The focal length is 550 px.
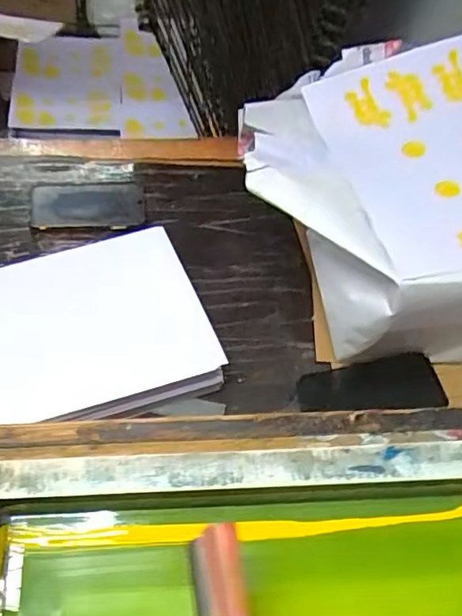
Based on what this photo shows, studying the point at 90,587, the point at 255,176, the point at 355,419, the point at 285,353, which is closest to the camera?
the point at 90,587

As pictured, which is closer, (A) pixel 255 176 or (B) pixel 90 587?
(B) pixel 90 587

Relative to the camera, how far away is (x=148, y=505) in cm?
41.3

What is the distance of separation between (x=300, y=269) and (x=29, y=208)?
0.388m

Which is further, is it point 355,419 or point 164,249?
point 164,249

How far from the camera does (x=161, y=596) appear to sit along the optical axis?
37.7cm

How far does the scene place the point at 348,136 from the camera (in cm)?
77.8

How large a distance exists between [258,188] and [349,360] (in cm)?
23.0

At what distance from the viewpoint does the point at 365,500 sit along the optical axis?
17.56 inches

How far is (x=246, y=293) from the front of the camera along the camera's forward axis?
2.502 ft

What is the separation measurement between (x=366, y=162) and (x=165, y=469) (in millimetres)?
506

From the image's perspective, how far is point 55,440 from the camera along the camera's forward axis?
0.444 m

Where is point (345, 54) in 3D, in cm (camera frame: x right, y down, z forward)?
(13.6, -31.3, 82.2)

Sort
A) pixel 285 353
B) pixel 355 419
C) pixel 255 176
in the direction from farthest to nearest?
pixel 285 353, pixel 255 176, pixel 355 419

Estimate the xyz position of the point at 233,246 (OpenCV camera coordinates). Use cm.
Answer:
(-0.4, -7.5, 80.3)

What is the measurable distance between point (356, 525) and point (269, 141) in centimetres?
45.8

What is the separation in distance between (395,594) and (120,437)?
250mm

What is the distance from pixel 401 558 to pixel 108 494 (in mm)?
232

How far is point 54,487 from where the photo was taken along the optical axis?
37.3 cm

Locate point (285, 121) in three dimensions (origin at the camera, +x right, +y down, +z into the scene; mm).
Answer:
(56, -214, 740)

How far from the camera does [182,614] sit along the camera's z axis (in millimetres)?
371

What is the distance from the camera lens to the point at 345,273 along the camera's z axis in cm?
64.4
